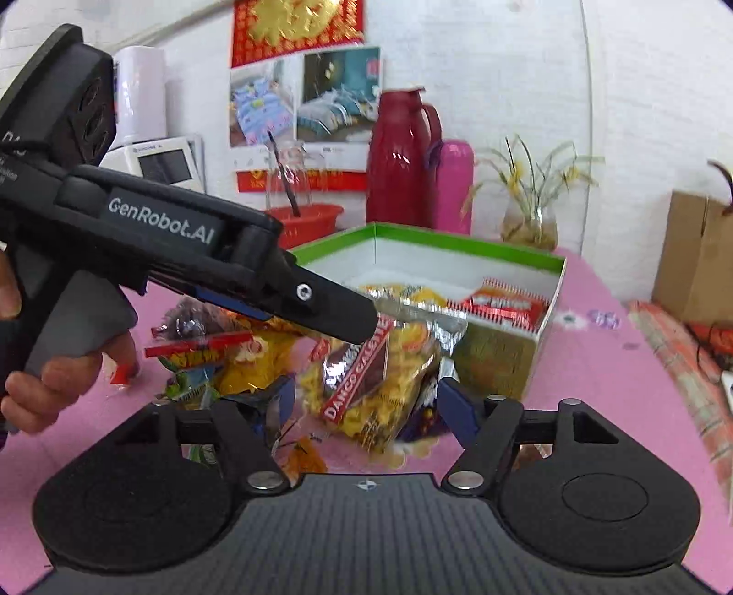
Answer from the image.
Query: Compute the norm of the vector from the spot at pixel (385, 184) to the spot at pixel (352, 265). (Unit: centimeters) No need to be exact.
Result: Looks like 20 cm.
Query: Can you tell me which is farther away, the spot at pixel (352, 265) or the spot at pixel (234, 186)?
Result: The spot at pixel (234, 186) is farther.
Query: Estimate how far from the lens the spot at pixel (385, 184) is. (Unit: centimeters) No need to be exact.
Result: About 59 cm.
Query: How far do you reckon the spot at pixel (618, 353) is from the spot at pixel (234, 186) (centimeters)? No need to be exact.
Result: Close to 88 cm.
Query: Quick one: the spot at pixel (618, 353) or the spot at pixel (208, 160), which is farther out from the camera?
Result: The spot at pixel (208, 160) is farther.
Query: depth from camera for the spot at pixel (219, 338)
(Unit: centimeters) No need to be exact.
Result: About 22 cm from the camera.
